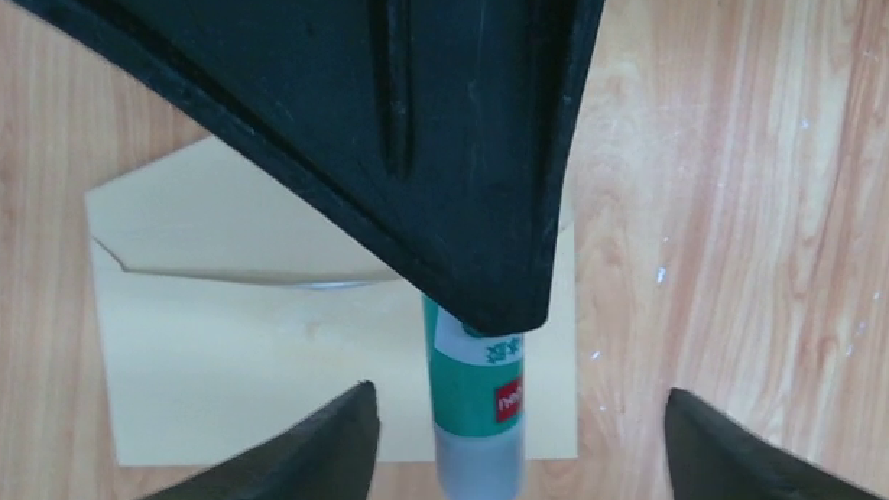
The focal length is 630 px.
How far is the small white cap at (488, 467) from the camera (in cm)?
13.2
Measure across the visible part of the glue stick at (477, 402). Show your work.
Actual size: about 1.8 cm
Edges: (432, 406), (521, 399)
Size in pixels = sqrt((521 - 432)^2 + (406 - 399)^2) = 89 px
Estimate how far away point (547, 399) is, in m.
0.287
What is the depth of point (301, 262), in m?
0.282
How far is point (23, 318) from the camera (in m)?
0.291
